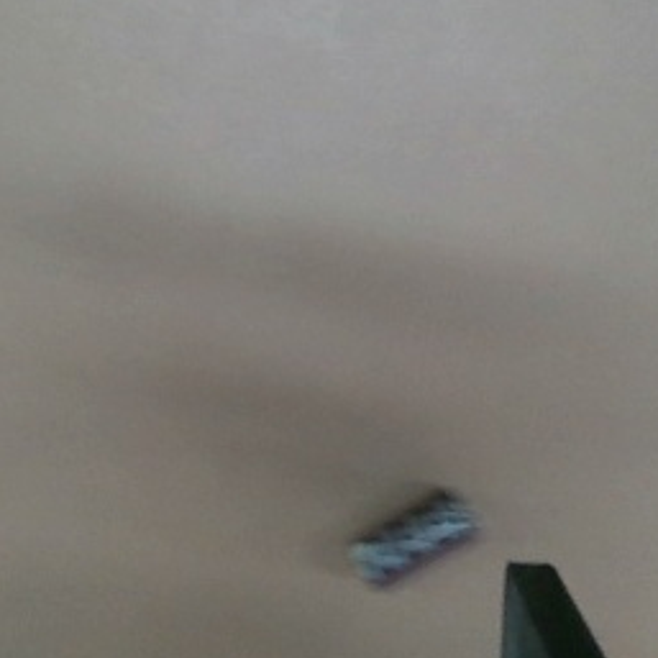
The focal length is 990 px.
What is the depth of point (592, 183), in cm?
51.3
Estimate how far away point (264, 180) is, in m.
0.517
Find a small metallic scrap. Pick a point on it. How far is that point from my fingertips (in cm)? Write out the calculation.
Where the fingertips would meet: at (222, 587), depth ≈ 16.4 cm
Small metallic scrap: at (439, 523), depth ≈ 51.7 cm
Forward = object depth - fingertip depth = 51.7 - 16.4 = 35.3 cm
Right of the fingertips ≈ 9.0 cm
Down from the fingertips ≈ 9.5 cm
Distance = sqrt(forward^2 + right^2 + down^2) = sqrt(35.3^2 + 9.0^2 + 9.5^2) = 37.6 cm
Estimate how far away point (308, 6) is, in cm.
50.6
